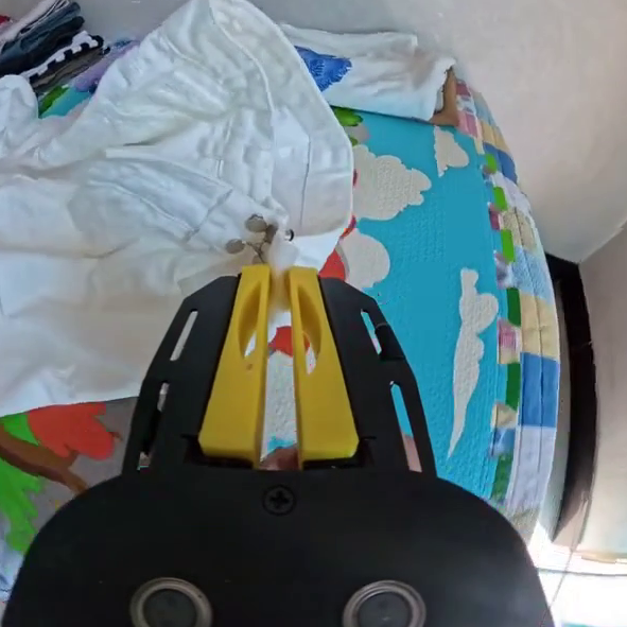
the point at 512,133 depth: 65.4 centimetres
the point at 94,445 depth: 18.8 centimetres
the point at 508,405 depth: 24.7 centimetres
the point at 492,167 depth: 38.1 centimetres
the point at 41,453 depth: 17.3 centimetres
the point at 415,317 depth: 27.2 centimetres
